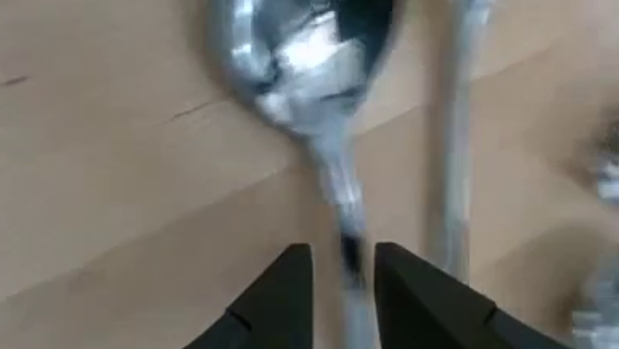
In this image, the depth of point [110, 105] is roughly 90 millimeters.
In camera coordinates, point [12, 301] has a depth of 89 millimeters.
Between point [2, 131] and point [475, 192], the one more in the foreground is point [2, 131].
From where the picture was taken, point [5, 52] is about 82 millimeters away.
